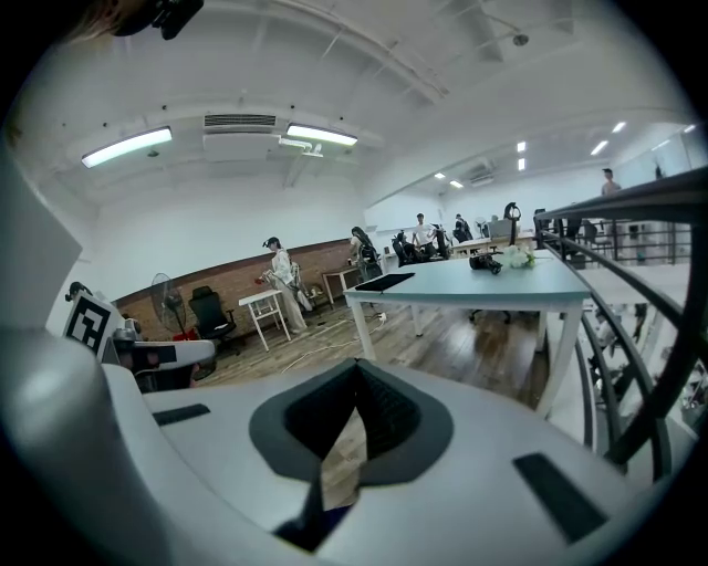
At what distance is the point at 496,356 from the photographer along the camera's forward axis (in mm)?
993

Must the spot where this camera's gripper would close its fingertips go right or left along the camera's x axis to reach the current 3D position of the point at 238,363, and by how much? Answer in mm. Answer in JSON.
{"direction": "left", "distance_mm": 1574}

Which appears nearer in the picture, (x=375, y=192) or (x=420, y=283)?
(x=420, y=283)

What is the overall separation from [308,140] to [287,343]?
3151mm

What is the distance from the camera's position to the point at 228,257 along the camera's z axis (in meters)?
2.54

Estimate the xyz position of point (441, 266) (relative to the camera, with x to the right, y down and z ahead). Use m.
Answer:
(0.609, -0.095, 1.111)

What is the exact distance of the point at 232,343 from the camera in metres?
2.44

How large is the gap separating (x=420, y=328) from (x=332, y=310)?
1.94 m

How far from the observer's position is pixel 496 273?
627 mm

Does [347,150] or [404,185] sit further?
[404,185]

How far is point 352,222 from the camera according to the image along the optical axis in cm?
403.2

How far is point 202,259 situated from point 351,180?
3841mm

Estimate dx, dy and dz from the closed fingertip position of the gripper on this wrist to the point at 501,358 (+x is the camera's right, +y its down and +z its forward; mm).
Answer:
(1097, 536, 844)

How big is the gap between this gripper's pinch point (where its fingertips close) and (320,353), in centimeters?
189.1

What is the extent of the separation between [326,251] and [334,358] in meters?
2.66

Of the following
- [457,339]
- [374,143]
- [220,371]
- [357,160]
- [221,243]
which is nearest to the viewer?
[457,339]

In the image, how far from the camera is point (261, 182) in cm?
284.0

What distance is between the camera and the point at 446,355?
4.041ft

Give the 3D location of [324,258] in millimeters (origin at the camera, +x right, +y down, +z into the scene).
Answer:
(-717, -505, 3744)

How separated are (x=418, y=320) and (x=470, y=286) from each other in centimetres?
112.3

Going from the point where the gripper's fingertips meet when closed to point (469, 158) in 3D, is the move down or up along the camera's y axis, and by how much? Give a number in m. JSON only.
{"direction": "up", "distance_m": 2.033}

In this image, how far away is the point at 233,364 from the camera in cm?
182.3

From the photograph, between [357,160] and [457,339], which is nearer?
[457,339]

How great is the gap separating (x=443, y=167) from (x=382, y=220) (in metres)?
2.31

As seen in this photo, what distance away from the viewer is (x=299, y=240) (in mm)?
3309

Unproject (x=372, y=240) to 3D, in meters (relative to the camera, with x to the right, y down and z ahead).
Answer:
(0.431, -1.072, 4.405)

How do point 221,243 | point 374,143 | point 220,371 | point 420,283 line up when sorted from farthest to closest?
point 374,143 → point 221,243 → point 220,371 → point 420,283
